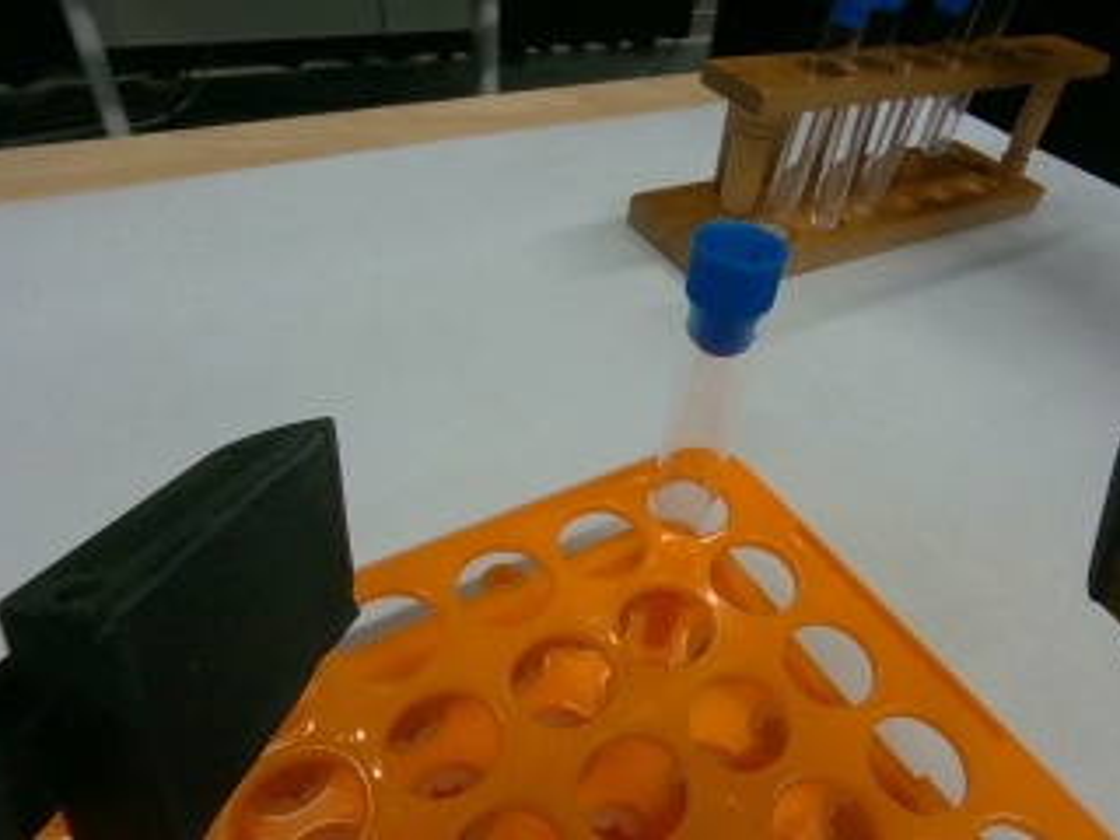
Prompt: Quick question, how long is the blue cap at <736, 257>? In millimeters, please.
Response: Approx. 23 mm.

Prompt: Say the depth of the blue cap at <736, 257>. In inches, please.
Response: Approx. 5 in.

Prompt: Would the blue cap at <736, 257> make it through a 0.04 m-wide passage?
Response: Yes.

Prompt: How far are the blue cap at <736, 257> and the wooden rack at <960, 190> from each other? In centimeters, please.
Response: Approx. 34 cm.

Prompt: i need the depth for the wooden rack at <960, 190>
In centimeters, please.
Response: Approx. 41 cm.

